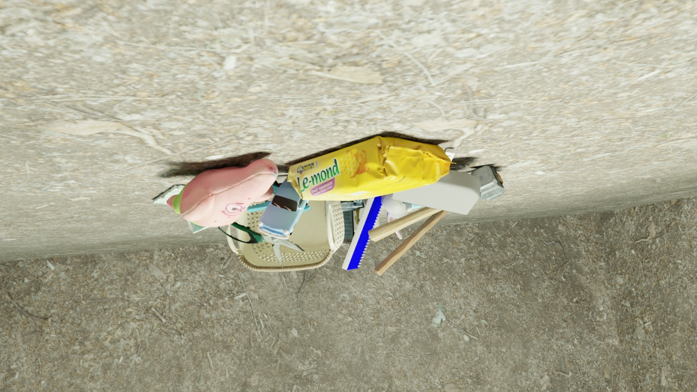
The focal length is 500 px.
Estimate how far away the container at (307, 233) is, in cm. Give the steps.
Edge pixels: (228, 244), (345, 233)
Physical size: about 25.8 cm
Size in the image = sqrt((345 - 228)^2 + (244 - 233)^2) = 118 px
Depth = focal length * physical size / size in the image = 500 * 25.8 / 118 = 109.3 cm
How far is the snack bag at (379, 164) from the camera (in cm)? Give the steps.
Edge pixels: (292, 184), (444, 151)
Physical size: about 25.6 cm
Size in the image = sqrt((444 - 292)^2 + (184 - 151)^2) = 156 px
Depth = focal length * physical size / size in the image = 500 * 25.6 / 156 = 82.1 cm
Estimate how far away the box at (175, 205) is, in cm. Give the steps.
Edge pixels: (169, 187), (194, 233)
Physical size: about 11.1 cm
Size in the image = sqrt((194 - 169)^2 + (233 - 187)^2) = 52 px
Depth = focal length * physical size / size in the image = 500 * 11.1 / 52 = 106.7 cm
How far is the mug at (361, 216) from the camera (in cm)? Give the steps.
Edge pixels: (374, 198), (355, 233)
Physical size: about 11.4 cm
Size in the image = sqrt((374 - 355)^2 + (233 - 198)^2) = 40 px
Depth = focal length * physical size / size in the image = 500 * 11.4 / 40 = 142.5 cm
